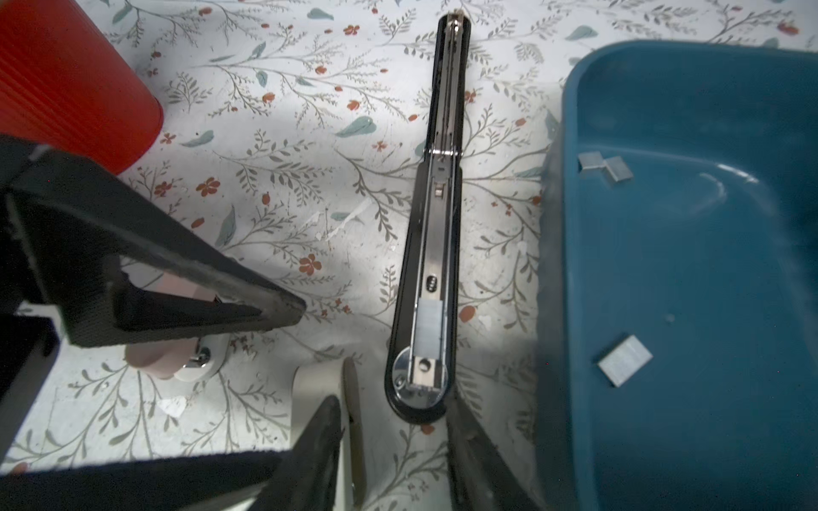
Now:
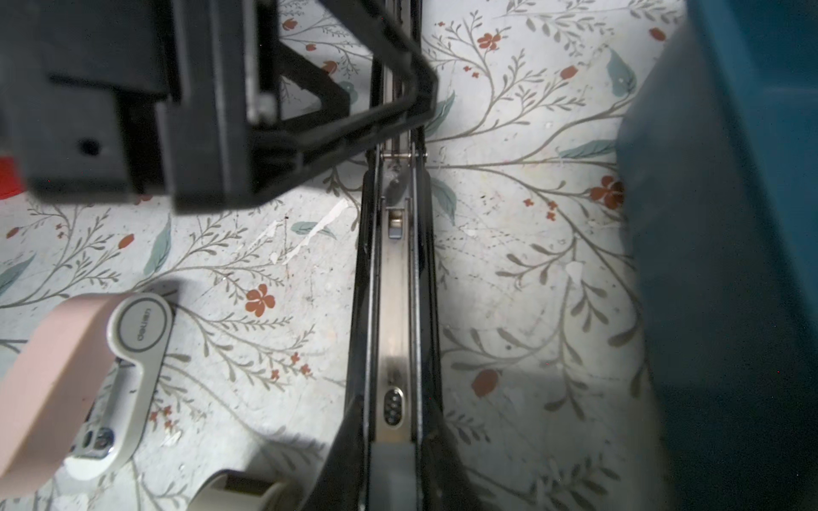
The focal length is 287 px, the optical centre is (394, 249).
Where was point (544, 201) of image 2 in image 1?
[504, 204]
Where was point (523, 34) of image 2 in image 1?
[491, 93]
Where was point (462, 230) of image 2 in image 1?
hidden
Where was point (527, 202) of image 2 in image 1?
[493, 204]
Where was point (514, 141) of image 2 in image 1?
[485, 164]
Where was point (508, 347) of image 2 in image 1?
[481, 292]
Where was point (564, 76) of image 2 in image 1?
[517, 124]
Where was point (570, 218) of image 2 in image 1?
[520, 215]
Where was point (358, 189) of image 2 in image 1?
[379, 191]
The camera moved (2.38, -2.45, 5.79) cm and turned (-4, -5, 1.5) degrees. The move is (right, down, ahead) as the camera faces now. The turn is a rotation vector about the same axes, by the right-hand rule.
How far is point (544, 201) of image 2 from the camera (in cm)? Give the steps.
Match in image 1: (504, 204)
Lens distortion: small
With the camera's turn undone = (504, 204) rotated by (4, 5, -1.5) degrees = (534, 178)
Shift in y = 178 − 201 = -23 px
Pixels from centre = 178 − 249 = -71 px
Depth = (focal length × move down − pixels from centre × move ahead) ÷ shift = (287 × (-2.45) − (-71) × 5.79) ÷ (-23) = (-703.15 − (-411.09)) ÷ (-23) = -292.06 ÷ (-23) = 12.7 cm
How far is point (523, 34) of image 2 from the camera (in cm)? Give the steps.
Match in image 1: (491, 93)
Lens distortion: small, but non-square pixels can throw off triangulation
Depth ≈ 16.4 cm
